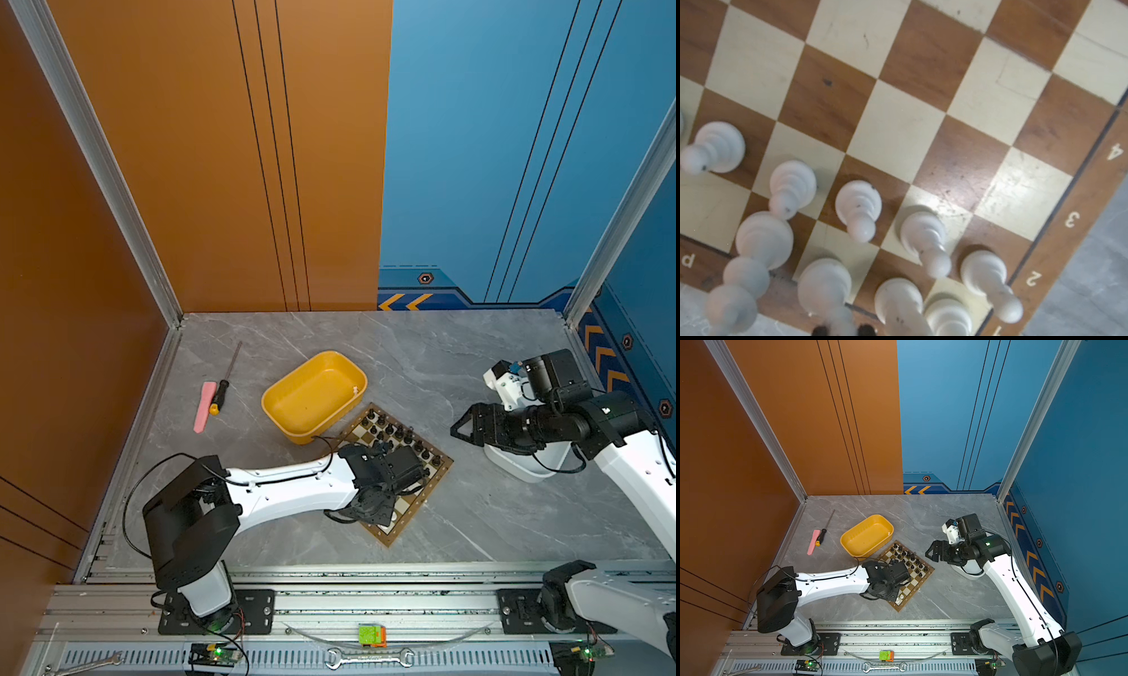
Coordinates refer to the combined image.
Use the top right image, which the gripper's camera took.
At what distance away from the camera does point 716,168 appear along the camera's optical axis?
9.1 cm

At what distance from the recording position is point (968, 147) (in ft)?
0.370

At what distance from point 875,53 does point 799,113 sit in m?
0.031

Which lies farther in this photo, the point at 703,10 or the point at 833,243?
the point at 833,243

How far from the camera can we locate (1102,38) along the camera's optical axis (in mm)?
113

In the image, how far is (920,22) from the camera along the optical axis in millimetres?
100

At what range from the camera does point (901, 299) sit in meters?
0.112

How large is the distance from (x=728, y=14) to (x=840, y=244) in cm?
8.2

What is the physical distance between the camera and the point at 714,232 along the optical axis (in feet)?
0.335

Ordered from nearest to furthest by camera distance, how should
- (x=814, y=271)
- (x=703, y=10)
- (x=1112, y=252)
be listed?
1. (x=703, y=10)
2. (x=814, y=271)
3. (x=1112, y=252)

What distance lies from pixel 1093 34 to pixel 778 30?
100 mm

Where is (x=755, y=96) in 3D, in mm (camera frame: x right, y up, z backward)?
(-49, 22, -94)

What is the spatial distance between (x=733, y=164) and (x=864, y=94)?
49 mm

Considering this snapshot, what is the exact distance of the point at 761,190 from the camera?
0.102m

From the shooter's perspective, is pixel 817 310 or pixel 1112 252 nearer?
pixel 817 310

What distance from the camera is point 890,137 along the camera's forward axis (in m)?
0.107

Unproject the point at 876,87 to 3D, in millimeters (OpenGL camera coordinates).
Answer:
(-10, 25, -102)

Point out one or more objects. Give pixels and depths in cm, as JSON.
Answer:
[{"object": "knight", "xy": [900, 307], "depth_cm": 10.9}]
